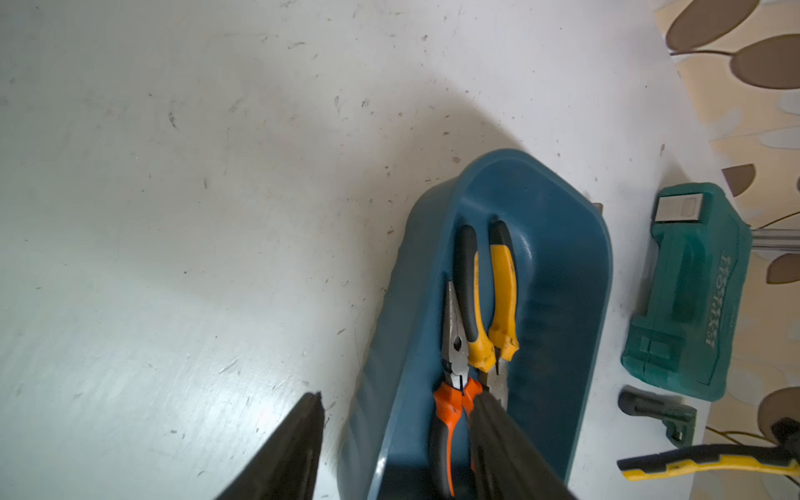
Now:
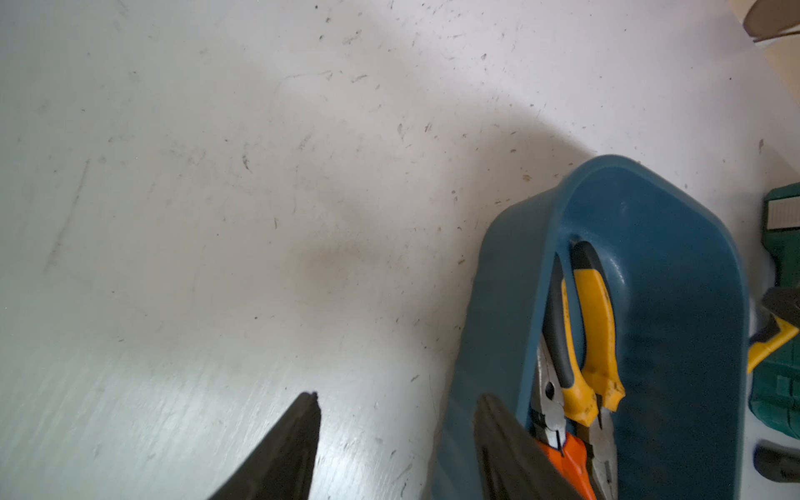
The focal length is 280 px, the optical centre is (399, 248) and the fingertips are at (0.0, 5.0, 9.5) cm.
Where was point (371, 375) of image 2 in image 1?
[300, 327]
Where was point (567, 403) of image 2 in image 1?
[471, 354]
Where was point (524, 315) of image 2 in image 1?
[425, 283]
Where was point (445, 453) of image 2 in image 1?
[362, 394]
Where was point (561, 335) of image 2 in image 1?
[470, 299]
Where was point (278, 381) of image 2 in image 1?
[208, 330]
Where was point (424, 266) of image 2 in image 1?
[354, 233]
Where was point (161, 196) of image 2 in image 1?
[77, 147]
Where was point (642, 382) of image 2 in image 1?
[535, 339]
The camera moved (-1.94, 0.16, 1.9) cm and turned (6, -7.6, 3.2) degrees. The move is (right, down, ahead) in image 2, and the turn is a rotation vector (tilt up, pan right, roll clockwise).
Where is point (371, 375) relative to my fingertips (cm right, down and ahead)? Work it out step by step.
Match in image 1: (300, 327)
Lens distortion: small
Without the rotation = (300, 327) rotated by (-6, 7.6, -3.2) degrees = (343, 361)
Disparity in x = 343 - 371 = -28 px
Pixels from centre = 343 - 399 = -56 px
Depth = (focal length * move right - pixels from centre * move ahead) / disparity = (280 * (-1.94) - (-56) * 1.9) / (-28) = (-543.2 - (-106.4)) / (-28) = -436.8 / (-28) = 15.6 cm
Right of the camera ~ -1.6 cm
Down from the camera ~ 6.6 cm
Offset = (right, down, depth) - fingertips = (-1.6, 6.6, 15.6) - (0.0, 5.0, 9.5) = (-1.6, 1.6, 6.1) cm
Between the fingers? no
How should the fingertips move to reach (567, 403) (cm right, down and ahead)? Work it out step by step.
Match in image 1: (471, 354)
Lens distortion: small
Without the rotation = (471, 354) rotated by (-6, 7.6, -3.2) degrees = (524, 389)
Disparity in x = 524 - 567 = -43 px
Pixels from centre = 524 - 399 = 125 px
Depth = (focal length * move right - pixels from centre * move ahead) / disparity = (280 * (-1.94) - 125 * 1.9) / (-43) = (-543.2 - 237.5) / (-43) = -780.7 / (-43) = 18.2 cm
Right of the camera ~ 11.0 cm
Down from the camera ~ 9.5 cm
Offset = (right, down, depth) - fingertips = (11.0, 9.5, 18.2) - (0.0, 5.0, 9.5) = (11.0, 4.5, 8.7) cm
Between the fingers? no
